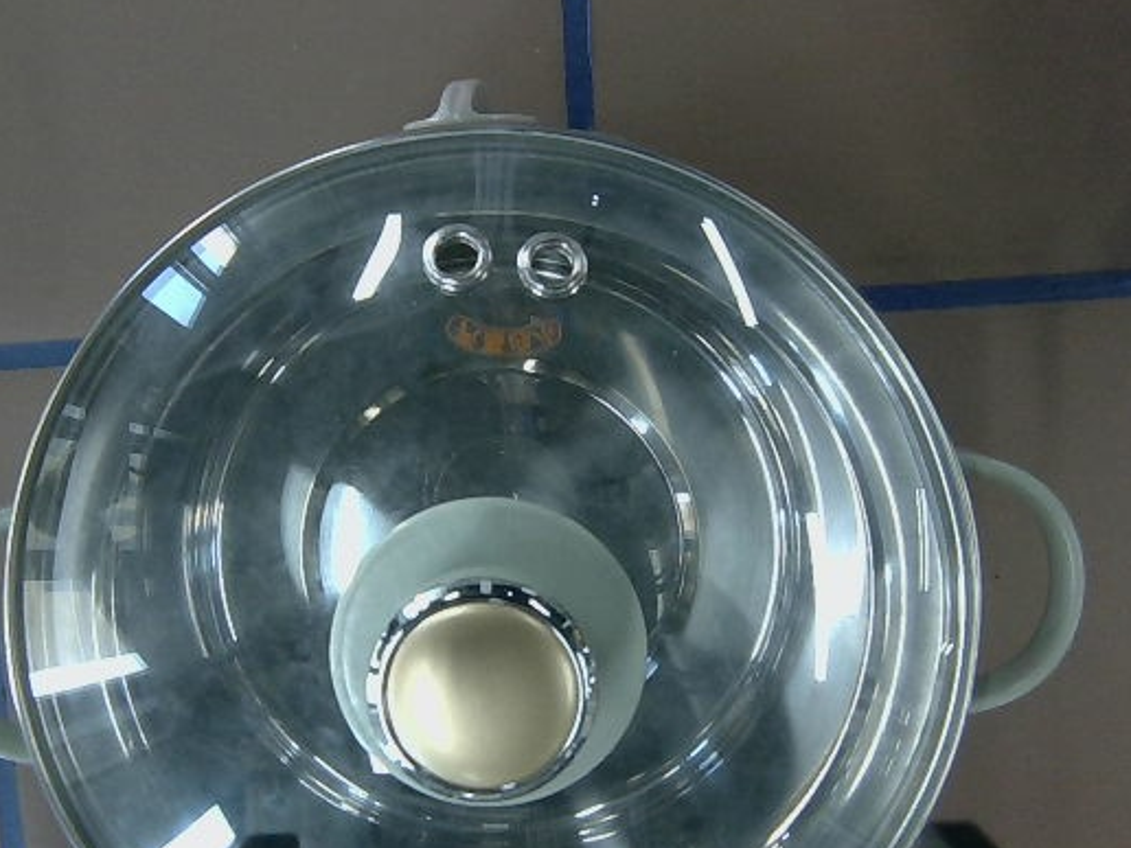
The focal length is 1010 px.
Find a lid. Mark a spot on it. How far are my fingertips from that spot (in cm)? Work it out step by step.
Where the fingertips would meet: pixel (603, 847), depth ~ 16.0 cm
Lid: pixel (226, 496), depth ~ 27.2 cm
Forward = object depth - fingertip depth = 27.2 - 16.0 = 11.2 cm
Right of the fingertips ~ -9.4 cm
Down from the fingertips ~ -5.2 cm
Distance = sqrt(forward**2 + right**2 + down**2) = sqrt(11.2**2 + (-9.4)**2 + (-5.2)**2) = 15.5 cm
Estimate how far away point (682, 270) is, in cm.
25.2
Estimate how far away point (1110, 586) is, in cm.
39.2
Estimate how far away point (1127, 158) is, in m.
0.372
